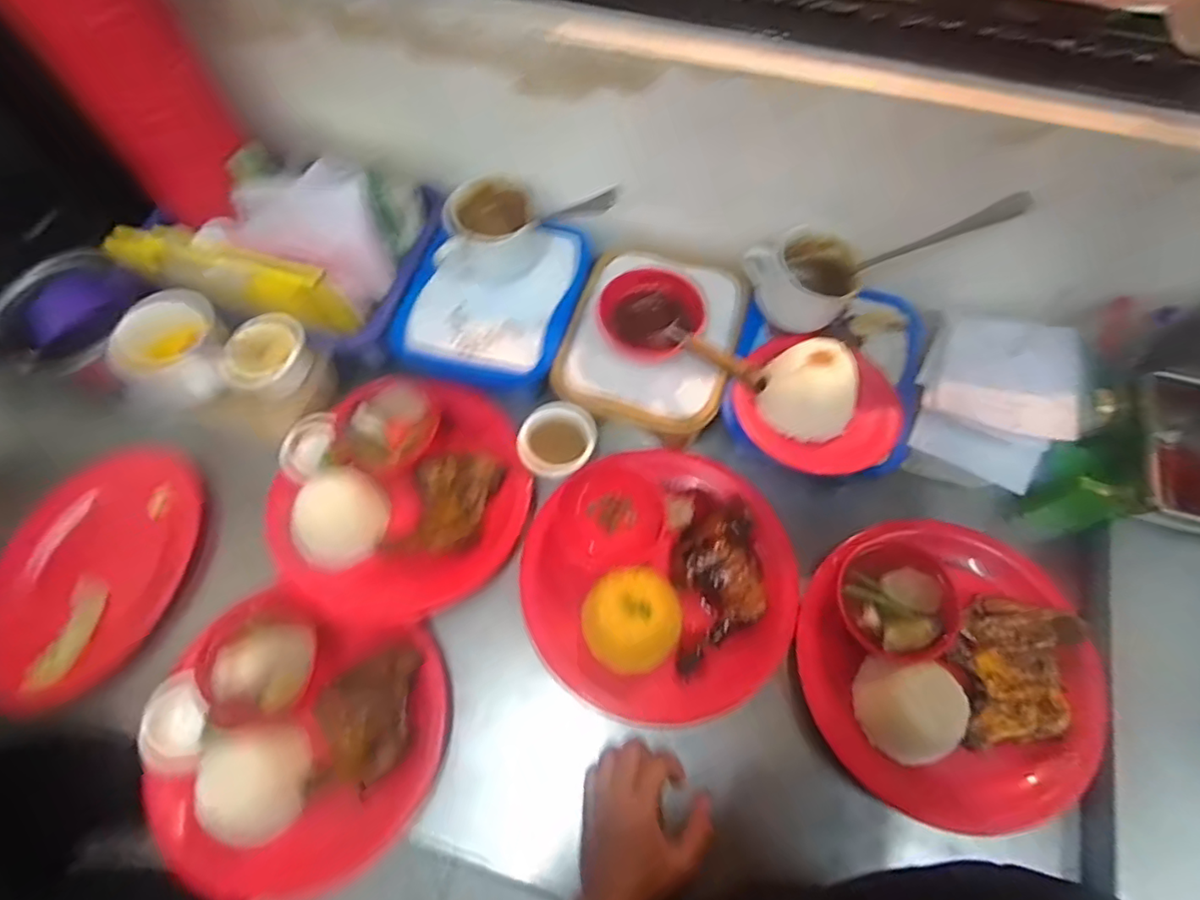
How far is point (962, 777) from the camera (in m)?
0.495
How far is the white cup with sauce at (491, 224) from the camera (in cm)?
60.7
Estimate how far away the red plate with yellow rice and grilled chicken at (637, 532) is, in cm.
54.3
